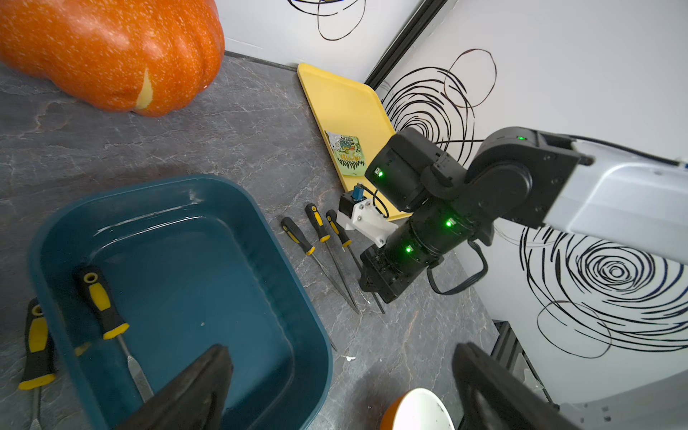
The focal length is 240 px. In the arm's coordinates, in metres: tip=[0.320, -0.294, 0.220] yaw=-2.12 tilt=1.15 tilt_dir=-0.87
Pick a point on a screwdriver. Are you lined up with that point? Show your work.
Screwdriver: pixel (91, 284)
Going straight down, the gripper lands at: (219, 373)
Gap right in the image: about -0.120 m
Gap up in the image: about 0.058 m
Image right, in the arm's axes = (cos(yaw), sin(yaw)) = (cos(-2.12), sin(-2.12)) = (-0.522, -0.853)
Image up, in the arm's axes = (-sin(yaw), cos(yaw)) = (0.853, -0.522)
Move = gap right * image right + gap up * image up = -0.120 * (-0.522, -0.853) + 0.058 * (0.853, -0.522) = (0.112, 0.072) m
Goal = tip + move = (0.320, -0.294) + (0.112, 0.072) = (0.432, -0.222) m
Length of the move = sqrt(0.112^2 + 0.072^2) = 0.133 m
Lined up (within 0.02 m)? 0.133 >= 0.02, so no
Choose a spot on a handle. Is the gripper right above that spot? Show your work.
Handle: pixel (287, 223)
Going straight down, the gripper lands at: (219, 373)
Gap right in the image: about 0.044 m
Gap up in the image: about 0.172 m
Image right, in the arm's axes = (cos(yaw), sin(yaw)) = (cos(-2.12), sin(-2.12)) = (-0.522, -0.853)
Image up, in the arm's axes = (-sin(yaw), cos(yaw)) = (0.853, -0.522)
Move = gap right * image right + gap up * image up = 0.044 * (-0.522, -0.853) + 0.172 * (0.853, -0.522) = (0.124, -0.127) m
Goal = tip + move = (0.320, -0.294) + (0.124, -0.127) = (0.444, -0.421) m
Length of the move = sqrt(0.124^2 + (-0.127)^2) = 0.177 m
Lined up (within 0.02 m)? 0.177 >= 0.02, so no
